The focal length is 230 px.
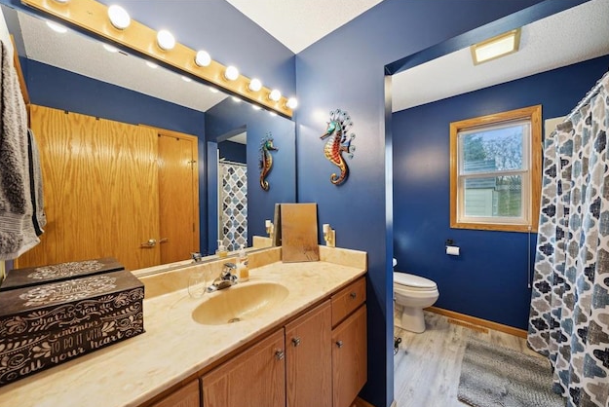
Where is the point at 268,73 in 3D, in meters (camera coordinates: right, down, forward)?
(-0.26, -0.93, 1.62)

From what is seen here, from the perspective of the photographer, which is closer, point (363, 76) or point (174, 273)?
point (174, 273)

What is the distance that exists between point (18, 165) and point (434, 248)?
3.13 metres

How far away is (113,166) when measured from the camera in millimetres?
979

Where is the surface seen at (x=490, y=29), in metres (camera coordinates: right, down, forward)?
(0.89, -0.83, 1.08)

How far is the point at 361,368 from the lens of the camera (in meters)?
1.37

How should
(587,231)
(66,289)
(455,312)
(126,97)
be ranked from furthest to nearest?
1. (455,312)
2. (587,231)
3. (126,97)
4. (66,289)

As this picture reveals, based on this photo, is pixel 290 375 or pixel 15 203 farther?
pixel 290 375

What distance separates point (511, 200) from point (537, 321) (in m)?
1.13

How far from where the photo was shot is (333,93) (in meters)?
1.60

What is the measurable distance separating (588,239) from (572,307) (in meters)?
0.56

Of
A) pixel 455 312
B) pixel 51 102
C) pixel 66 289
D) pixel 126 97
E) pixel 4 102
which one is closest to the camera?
pixel 4 102

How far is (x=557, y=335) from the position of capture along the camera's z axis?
1.75 meters

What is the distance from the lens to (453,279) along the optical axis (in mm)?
2519

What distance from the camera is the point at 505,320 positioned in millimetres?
2229

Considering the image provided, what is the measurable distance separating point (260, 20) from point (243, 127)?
2.26ft

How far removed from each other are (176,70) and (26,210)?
35.9 inches

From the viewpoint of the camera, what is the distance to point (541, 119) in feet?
6.78

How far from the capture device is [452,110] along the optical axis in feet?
8.30

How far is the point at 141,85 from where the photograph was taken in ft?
3.53

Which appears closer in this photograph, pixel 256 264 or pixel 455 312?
pixel 256 264

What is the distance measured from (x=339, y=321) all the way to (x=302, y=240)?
62 cm

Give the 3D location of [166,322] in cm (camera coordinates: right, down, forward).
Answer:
(-50, 44, 82)
